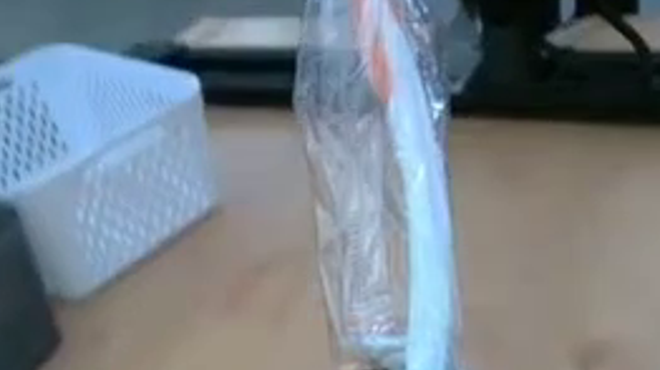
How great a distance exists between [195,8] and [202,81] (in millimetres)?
2864

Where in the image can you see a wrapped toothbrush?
(386,154)

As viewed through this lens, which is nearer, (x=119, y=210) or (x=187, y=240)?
(x=119, y=210)

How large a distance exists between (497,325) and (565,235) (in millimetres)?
81

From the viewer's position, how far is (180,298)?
0.474 meters

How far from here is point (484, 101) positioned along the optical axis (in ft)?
1.880

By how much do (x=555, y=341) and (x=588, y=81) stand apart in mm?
228

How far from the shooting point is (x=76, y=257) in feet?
1.550

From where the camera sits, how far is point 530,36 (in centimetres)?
56.0

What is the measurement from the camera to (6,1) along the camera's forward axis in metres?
4.093

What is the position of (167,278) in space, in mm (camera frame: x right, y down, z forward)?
(-98, 57, 494)

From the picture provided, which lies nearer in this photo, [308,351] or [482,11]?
[308,351]

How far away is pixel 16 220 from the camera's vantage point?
0.420 m

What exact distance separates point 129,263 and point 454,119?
0.247m

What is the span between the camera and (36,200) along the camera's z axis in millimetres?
440

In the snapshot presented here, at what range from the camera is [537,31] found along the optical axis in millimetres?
560

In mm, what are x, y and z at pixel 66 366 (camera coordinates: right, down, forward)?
(-144, 99, 443)

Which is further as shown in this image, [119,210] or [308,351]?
[119,210]
